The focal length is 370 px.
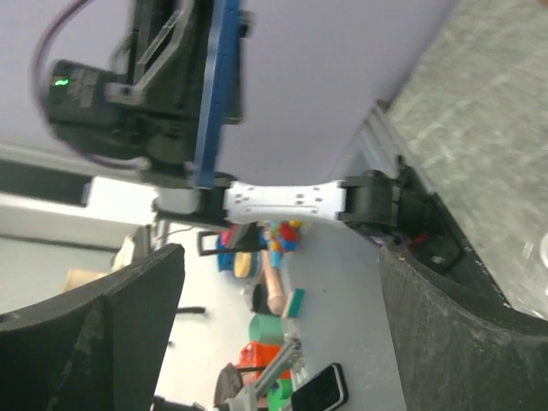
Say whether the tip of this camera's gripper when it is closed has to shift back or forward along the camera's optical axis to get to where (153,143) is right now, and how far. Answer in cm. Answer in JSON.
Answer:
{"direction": "forward", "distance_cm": 16.3}

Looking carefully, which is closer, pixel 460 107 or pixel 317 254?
pixel 460 107

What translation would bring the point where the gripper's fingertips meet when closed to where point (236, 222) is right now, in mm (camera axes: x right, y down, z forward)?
(-63, 9, 462)

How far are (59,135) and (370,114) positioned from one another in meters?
0.626

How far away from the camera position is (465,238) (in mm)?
501

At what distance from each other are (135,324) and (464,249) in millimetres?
496

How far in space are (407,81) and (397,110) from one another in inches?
2.15

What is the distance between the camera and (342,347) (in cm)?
72.2

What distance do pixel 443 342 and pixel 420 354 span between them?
0.018m

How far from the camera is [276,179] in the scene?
2.851ft

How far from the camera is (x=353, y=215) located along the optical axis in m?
0.509

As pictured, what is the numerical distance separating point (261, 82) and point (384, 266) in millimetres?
623

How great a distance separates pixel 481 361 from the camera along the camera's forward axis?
0.211 ft

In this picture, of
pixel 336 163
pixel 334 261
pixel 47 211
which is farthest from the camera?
pixel 47 211

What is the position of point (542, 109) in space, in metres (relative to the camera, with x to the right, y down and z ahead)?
(0.327, -0.117, 0.429)

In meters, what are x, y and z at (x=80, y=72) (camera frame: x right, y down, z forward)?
(-0.144, -0.099, 0.283)

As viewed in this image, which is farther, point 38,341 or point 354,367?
point 354,367

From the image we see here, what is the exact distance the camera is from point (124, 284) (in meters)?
0.101

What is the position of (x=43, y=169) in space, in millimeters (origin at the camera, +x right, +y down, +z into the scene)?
(-500, -77, 831)

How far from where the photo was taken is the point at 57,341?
73 mm

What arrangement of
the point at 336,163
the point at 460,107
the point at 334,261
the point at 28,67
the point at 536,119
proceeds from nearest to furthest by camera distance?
1. the point at 536,119
2. the point at 460,107
3. the point at 28,67
4. the point at 334,261
5. the point at 336,163

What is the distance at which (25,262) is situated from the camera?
2.848 metres

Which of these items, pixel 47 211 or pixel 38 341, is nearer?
pixel 38 341

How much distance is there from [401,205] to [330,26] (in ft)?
1.134

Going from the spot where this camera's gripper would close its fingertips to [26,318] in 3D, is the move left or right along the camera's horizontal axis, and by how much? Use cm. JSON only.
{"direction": "left", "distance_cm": 5.2}

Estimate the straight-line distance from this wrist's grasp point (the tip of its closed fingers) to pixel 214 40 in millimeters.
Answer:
94

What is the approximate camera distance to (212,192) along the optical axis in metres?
0.598
